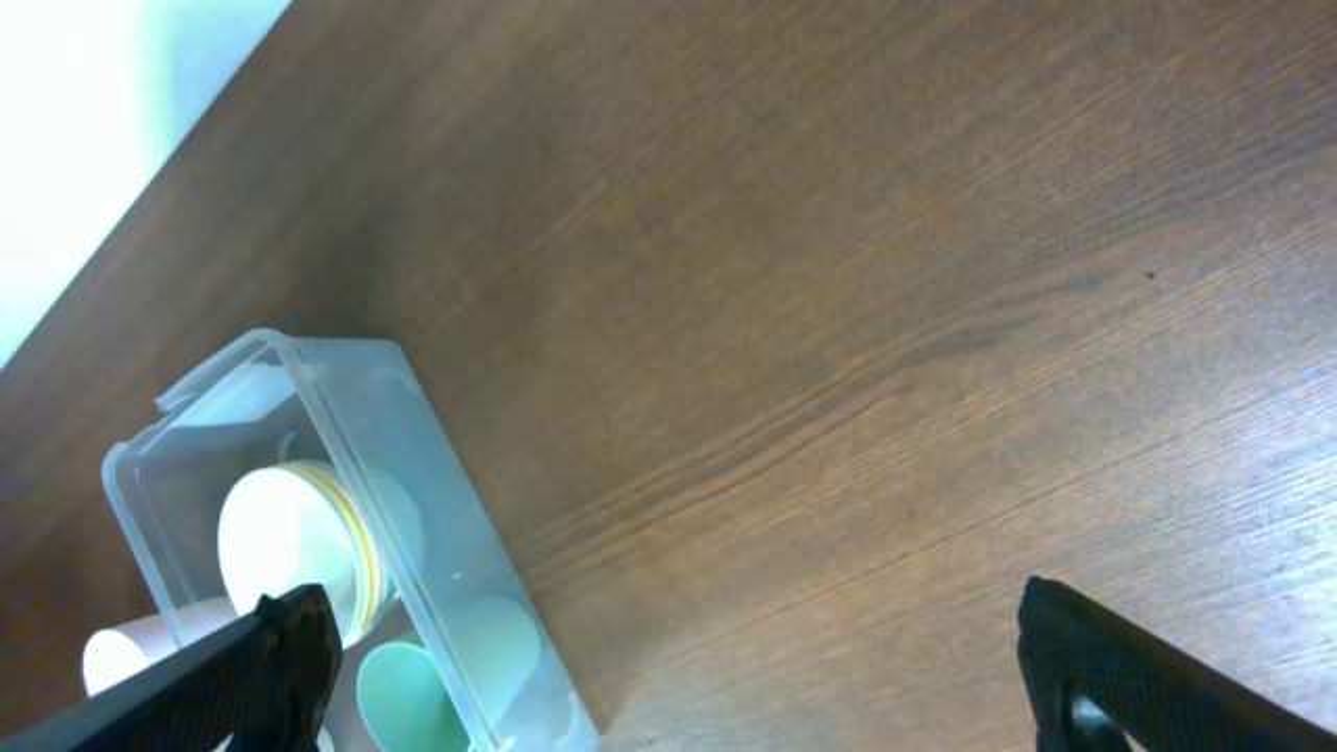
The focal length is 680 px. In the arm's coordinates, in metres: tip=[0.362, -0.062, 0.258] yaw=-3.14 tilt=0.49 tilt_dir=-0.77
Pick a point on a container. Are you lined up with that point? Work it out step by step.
Container: at (318, 400)
Where the gripper would land: (853, 398)
Error right in the picture ≈ -0.261 m
Error up in the picture ≈ -0.005 m
Picture right, in the arm's axes = (cos(yaw), sin(yaw)) = (cos(-3.14), sin(-3.14)) = (-1.000, -0.002)
Picture up, in the arm's axes = (-sin(yaw), cos(yaw)) = (0.002, -1.000)
Move = error right × picture right + error up × picture up = -0.261 × (-1.000, -0.002) + (-0.005) × (0.002, -1.000) = (0.261, 0.006) m
New position = tip + move = (0.362, -0.062) + (0.261, 0.006) = (0.623, -0.056) m
Length of the move = √(0.261² + 0.006²) = 0.261 m
Lined up (within 0.02 m)? 0.261 ≥ 0.02, so no
